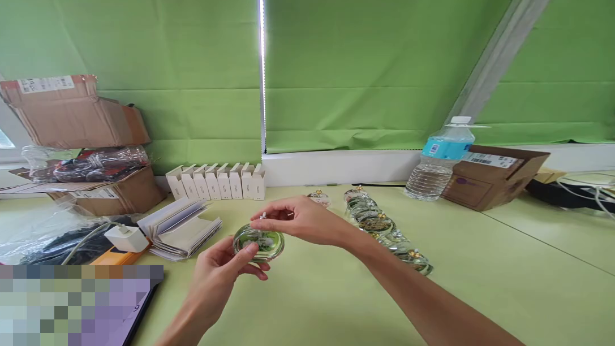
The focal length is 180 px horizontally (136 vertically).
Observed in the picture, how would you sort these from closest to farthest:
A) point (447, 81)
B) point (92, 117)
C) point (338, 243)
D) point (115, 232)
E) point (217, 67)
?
1. point (338, 243)
2. point (115, 232)
3. point (92, 117)
4. point (217, 67)
5. point (447, 81)

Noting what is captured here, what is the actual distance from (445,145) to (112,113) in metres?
0.852

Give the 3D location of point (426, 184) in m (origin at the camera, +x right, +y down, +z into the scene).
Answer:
(0.349, 0.043, 0.633)

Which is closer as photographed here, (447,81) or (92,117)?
(92,117)

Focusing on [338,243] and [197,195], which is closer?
[338,243]

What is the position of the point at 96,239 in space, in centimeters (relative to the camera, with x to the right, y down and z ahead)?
(-43.4, 18.7, 29.2)

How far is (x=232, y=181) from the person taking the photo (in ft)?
1.643

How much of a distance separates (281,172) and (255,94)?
0.327 metres

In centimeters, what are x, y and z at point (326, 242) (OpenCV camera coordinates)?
(1.9, 10.5, 21.9)

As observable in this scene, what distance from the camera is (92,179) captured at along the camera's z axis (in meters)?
0.331

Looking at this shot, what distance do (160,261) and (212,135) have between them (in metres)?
0.436

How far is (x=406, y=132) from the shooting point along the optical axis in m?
0.800

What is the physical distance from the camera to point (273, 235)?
0.263m

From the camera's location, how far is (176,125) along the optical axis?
0.473 metres

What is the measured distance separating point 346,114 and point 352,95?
8.0 cm

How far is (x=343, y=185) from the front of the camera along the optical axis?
0.688 meters

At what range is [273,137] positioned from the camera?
643 millimetres

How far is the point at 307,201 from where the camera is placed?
0.230 meters

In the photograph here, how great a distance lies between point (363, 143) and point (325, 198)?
0.381 metres

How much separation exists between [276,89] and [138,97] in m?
0.433

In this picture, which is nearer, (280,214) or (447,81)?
(280,214)

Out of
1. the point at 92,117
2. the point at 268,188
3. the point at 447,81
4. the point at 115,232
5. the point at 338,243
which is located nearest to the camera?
the point at 338,243

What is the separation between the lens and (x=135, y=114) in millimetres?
405
